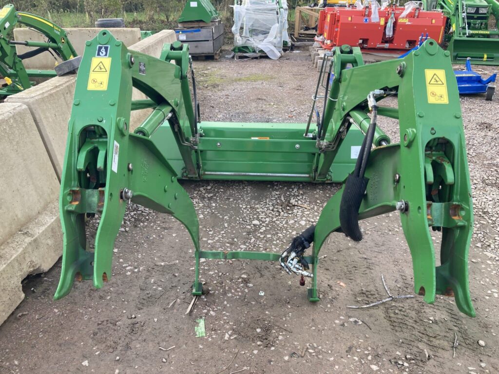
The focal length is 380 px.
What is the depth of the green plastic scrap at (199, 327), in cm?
267.2
